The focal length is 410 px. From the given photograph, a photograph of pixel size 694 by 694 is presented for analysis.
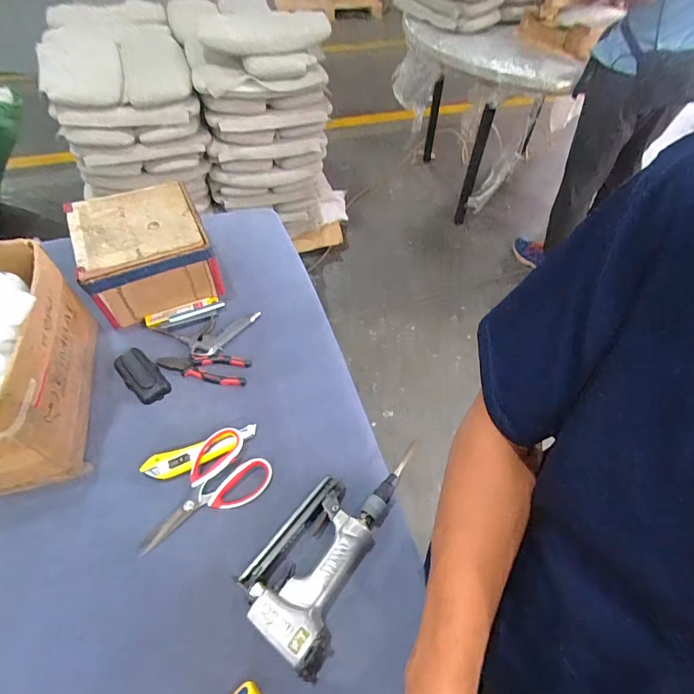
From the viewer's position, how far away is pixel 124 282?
67.3 centimetres

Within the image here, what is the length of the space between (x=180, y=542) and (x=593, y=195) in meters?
1.702

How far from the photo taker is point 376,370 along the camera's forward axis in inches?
62.59

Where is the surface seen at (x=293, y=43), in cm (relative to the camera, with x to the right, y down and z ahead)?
(-16.7, -94.3, 126.4)

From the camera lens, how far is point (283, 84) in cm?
131.7

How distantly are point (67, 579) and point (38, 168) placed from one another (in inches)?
98.66

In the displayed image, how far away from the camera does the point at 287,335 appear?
0.764m

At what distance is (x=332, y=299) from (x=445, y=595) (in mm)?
1582

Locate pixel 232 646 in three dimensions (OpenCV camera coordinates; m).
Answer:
(-0.136, 0.357, 0.486)

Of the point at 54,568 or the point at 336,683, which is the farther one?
the point at 54,568

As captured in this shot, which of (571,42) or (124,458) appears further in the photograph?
(571,42)

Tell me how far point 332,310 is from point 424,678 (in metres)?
1.566

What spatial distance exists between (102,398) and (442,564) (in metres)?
0.598

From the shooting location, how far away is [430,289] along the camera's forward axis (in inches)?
72.88

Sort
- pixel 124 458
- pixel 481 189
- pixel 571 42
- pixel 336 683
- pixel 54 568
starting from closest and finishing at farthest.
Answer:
pixel 336 683 → pixel 54 568 → pixel 124 458 → pixel 571 42 → pixel 481 189

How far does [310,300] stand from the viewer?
822mm

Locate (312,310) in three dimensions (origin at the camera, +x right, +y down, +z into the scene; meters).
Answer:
(-0.068, -0.073, 0.814)

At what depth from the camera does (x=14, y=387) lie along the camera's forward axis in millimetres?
476

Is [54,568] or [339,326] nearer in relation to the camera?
[54,568]

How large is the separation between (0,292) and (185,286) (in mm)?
279

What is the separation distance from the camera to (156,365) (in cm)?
69.1

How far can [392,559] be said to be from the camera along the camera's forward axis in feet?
1.801

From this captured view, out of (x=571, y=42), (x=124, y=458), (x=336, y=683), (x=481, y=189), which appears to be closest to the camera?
(x=336, y=683)
